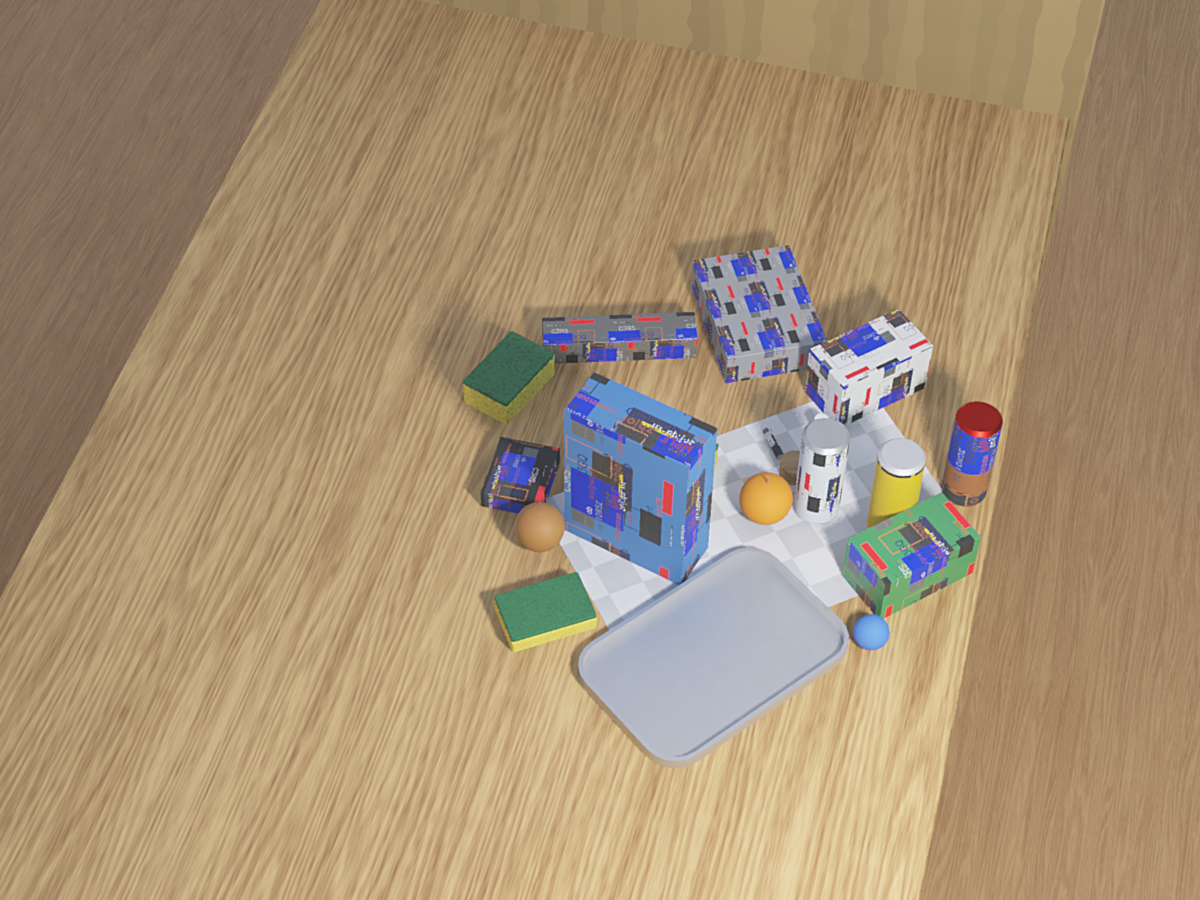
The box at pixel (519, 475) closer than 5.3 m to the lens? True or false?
True

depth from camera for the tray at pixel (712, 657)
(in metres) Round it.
2.4

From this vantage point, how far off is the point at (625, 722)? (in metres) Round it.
2.4

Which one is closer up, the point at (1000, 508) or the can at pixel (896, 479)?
can at pixel (896, 479)

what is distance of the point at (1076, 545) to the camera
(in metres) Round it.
3.3

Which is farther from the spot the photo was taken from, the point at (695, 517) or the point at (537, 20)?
point at (537, 20)

